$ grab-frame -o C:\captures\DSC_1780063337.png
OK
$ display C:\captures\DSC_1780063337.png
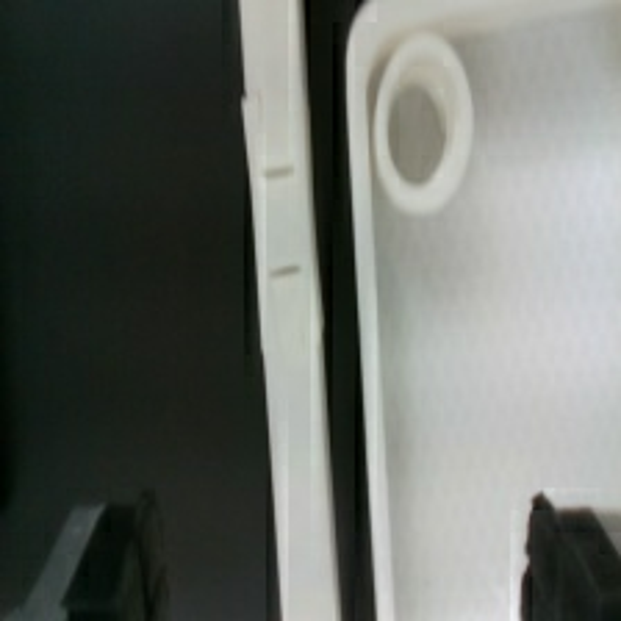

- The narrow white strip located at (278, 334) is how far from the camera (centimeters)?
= 16.0
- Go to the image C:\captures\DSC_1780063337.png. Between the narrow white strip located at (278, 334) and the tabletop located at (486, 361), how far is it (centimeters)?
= 8.7
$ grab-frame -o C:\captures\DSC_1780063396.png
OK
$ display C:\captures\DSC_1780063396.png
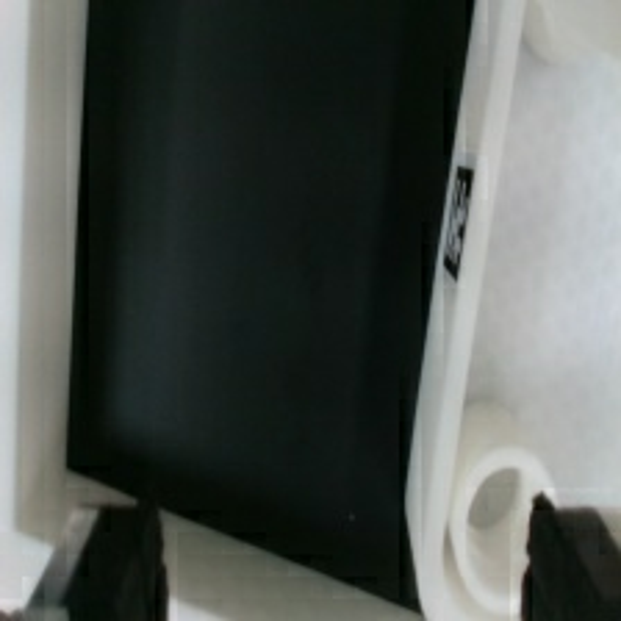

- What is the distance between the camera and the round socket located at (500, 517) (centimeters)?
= 16.3
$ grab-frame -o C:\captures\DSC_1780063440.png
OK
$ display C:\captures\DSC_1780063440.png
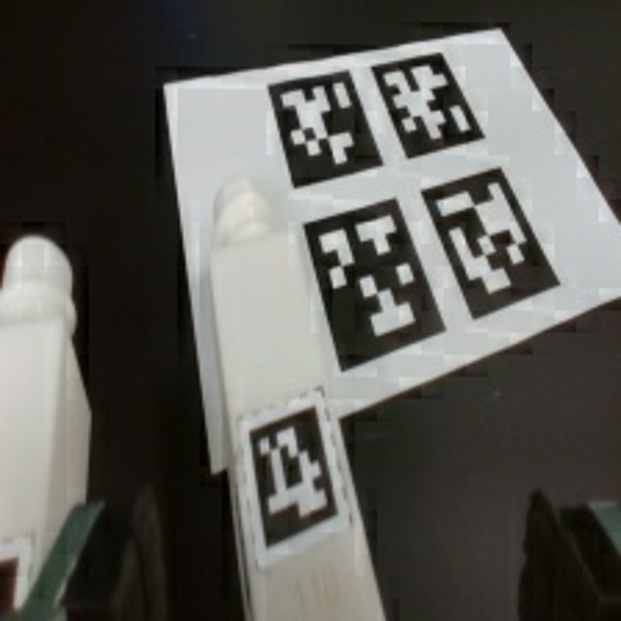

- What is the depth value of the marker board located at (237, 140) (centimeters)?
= 21.5
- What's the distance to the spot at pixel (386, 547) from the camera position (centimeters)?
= 14.4
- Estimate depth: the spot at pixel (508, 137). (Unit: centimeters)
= 24.1
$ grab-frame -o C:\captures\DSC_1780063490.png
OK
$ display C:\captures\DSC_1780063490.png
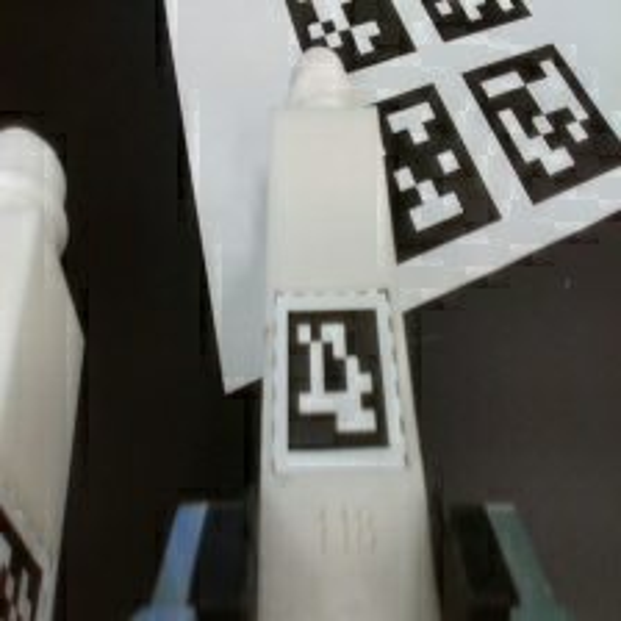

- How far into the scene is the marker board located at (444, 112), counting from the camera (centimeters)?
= 17.5
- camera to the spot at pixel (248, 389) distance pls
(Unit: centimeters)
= 12.4
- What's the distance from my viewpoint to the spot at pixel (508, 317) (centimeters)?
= 13.7
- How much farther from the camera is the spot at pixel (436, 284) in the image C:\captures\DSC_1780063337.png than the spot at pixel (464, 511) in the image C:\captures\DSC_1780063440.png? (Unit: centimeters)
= 2.9
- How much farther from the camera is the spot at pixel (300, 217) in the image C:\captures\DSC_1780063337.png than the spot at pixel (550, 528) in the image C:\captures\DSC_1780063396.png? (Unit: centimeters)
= 8.0
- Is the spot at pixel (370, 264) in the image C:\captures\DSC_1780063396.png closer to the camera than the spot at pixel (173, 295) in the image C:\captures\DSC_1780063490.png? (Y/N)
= N.
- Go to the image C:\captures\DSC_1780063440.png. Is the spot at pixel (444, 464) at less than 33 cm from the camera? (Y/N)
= Y.
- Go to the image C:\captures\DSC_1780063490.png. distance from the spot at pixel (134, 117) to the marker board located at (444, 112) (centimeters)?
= 12.1
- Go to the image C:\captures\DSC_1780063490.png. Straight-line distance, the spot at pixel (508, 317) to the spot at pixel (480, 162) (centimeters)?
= 4.2
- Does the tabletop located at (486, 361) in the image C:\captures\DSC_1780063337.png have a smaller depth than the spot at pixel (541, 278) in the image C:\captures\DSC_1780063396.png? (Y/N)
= N.
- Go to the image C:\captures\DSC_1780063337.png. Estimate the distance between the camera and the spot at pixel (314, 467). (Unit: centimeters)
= 16.2
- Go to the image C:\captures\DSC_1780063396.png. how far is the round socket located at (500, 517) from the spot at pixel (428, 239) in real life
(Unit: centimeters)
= 6.4
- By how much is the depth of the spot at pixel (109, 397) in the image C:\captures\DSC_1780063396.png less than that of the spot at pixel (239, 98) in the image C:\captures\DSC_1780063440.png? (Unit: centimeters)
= 5.0
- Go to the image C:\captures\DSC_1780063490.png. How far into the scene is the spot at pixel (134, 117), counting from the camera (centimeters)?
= 16.7
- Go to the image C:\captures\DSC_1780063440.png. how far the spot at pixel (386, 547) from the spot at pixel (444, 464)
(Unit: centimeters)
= 3.0
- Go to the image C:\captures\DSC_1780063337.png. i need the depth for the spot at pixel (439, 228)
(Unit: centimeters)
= 18.0
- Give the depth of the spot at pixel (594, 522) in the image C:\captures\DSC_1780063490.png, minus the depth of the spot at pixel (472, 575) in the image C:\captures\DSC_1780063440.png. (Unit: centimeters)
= -3.1
